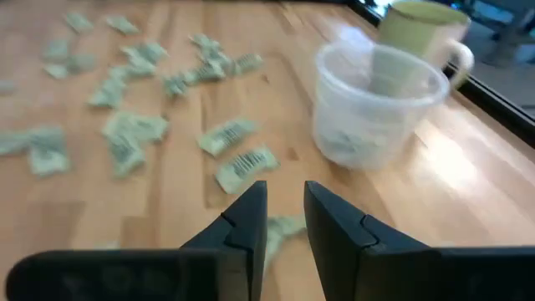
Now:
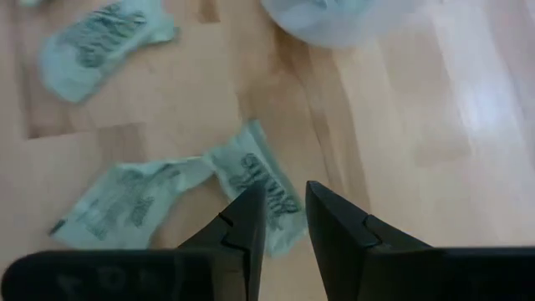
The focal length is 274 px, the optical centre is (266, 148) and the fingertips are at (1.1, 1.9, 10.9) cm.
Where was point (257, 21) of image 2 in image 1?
[318, 160]
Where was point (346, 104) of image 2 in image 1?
[380, 198]
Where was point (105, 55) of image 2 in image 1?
[246, 172]
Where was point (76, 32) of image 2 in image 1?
[236, 161]
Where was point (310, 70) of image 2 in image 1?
[353, 182]
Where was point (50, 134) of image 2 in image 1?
[215, 206]
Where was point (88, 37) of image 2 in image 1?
[240, 163]
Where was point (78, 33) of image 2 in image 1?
[237, 162]
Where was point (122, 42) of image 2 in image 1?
[254, 166]
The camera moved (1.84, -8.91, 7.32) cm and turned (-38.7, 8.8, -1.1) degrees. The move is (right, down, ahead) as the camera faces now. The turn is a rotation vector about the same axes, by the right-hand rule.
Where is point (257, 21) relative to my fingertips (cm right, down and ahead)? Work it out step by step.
Match in image 1: (318, 160)
Lens distortion: small
With the camera's turn undone = (318, 160) rotated by (38.7, -8.8, 1.1) degrees = (282, -50)
Disparity in y = -50 - 21 = -71 px
Pixels from centre = -50 - 148 = -198 px
Depth = (focal length · move down - pixels from centre · move ahead) / disparity = (274 · (-8.91) - (-198) · 7.32) / (-71) = (-2441.34 - (-1449.36)) / (-71) = -991.98 / (-71) = 14.0 cm
Right of the camera = (x - centre x) · depth / focal length = (257 - 266) · 14.0 / 274 = -0.5 cm
Down from the camera = (y - centre y) · depth / focal length = (21 - 148) · 14.0 / 274 = -6.5 cm
From the fingertips = (right, down, depth) - fingertips = (-0.5, -6.5, 14.0) - (1.1, 1.9, 10.9) = (-1.6, -8.4, 3.1) cm
Between the fingers? no
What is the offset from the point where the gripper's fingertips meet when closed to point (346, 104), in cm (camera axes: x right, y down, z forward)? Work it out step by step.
Match in image 1: (380, 198)
Lens distortion: small
With the camera's turn undone = (380, 198) rotated by (38.7, -8.8, 1.1) degrees = (342, 4)
Disparity in y = 4 - 104 = -100 px
Pixels from centre = 4 - 148 = -144 px
Depth = (focal length · move down - pixels from centre · move ahead) / disparity = (274 · (-8.91) - (-144) · 7.32) / (-100) = (-2441.34 - (-1054.08)) / (-100) = -1387.26 / (-100) = 13.9 cm
Right of the camera = (x - centre x) · depth / focal length = (346 - 266) · 13.9 / 274 = 4.1 cm
Down from the camera = (y - centre y) · depth / focal length = (104 - 148) · 13.9 / 274 = -2.2 cm
From the fingertips = (right, down, depth) - fingertips = (4.1, -2.2, 13.9) - (1.1, 1.9, 10.9) = (3.0, -4.1, 3.0) cm
Between the fingers? no
